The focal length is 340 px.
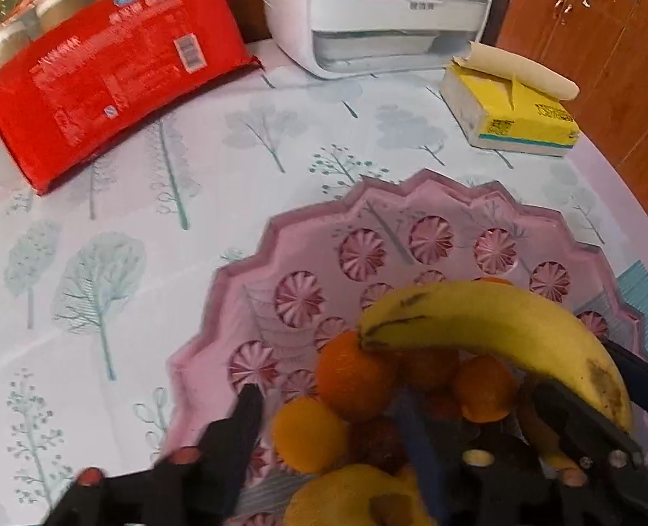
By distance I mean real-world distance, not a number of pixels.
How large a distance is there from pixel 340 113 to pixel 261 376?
26.7 cm

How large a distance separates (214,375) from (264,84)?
13.11 inches

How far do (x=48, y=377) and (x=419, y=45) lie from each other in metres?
0.508

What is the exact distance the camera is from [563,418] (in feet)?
0.285

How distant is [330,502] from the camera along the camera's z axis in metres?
0.099

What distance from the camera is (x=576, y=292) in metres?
0.169

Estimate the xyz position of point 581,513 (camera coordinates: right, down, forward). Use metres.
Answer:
(0.061, 0.055, 0.043)

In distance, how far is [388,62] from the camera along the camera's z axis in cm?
35.3

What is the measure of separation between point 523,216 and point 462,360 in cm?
9.5

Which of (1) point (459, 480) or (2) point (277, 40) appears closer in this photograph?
(1) point (459, 480)

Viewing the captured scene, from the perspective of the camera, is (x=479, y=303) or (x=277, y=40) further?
(x=277, y=40)

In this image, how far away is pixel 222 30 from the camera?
0.965ft

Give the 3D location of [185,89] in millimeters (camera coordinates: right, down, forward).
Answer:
(-148, -193, 308)

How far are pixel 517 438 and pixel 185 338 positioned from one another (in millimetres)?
207

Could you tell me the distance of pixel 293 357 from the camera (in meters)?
0.167

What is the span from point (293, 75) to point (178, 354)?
0.347 meters

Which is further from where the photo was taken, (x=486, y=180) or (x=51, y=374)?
(x=486, y=180)

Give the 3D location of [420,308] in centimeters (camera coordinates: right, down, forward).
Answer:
(4.0, 1.8, 13.5)

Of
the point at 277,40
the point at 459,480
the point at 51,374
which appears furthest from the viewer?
the point at 277,40

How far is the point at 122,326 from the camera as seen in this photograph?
0.678 ft

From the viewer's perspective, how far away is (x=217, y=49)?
30.3 cm

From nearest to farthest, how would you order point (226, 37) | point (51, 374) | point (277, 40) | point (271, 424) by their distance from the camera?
point (271, 424) → point (51, 374) → point (226, 37) → point (277, 40)

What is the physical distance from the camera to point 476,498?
57mm
